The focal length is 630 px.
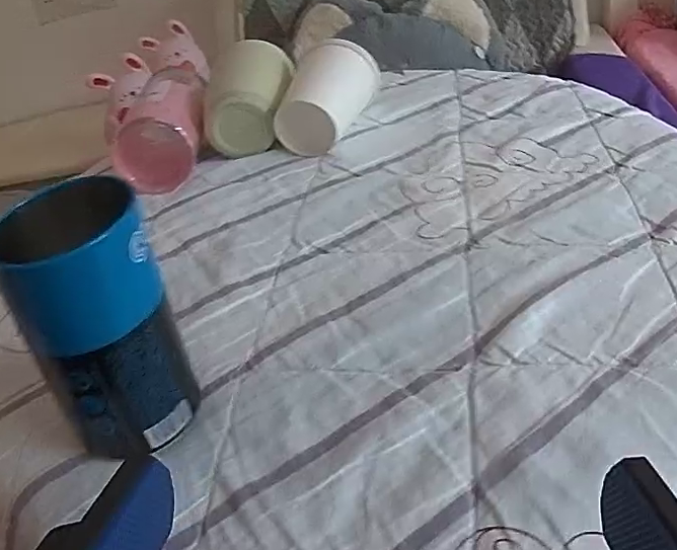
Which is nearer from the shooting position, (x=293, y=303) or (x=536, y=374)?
(x=536, y=374)

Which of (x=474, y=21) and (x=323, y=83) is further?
(x=474, y=21)

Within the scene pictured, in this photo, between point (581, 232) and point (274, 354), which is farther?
point (581, 232)

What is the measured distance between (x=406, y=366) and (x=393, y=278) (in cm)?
6.9

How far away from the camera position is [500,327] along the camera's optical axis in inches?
11.37

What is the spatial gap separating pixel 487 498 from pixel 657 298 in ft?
0.483

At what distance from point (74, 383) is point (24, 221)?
0.224 ft

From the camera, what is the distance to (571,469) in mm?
218

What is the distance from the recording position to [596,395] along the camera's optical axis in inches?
9.59

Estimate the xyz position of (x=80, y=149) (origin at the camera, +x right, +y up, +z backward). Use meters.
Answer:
(-0.599, 0.292, -1.345)

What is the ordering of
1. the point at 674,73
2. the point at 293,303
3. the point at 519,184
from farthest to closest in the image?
the point at 674,73 → the point at 519,184 → the point at 293,303

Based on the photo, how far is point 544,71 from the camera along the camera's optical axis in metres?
1.111

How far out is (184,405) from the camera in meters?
0.265

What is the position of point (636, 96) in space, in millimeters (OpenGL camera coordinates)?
(451, 278, -853)

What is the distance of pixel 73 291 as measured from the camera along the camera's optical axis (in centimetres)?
21.0

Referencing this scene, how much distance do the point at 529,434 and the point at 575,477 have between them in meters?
0.027

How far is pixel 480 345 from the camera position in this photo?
0.927 feet

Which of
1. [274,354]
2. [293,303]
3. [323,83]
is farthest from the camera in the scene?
[323,83]

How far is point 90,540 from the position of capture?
85 millimetres

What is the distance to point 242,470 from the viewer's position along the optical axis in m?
0.245

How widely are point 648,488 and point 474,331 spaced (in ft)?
0.657

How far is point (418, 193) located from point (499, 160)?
0.240 feet

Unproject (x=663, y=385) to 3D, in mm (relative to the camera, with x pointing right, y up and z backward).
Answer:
(139, -47, -241)
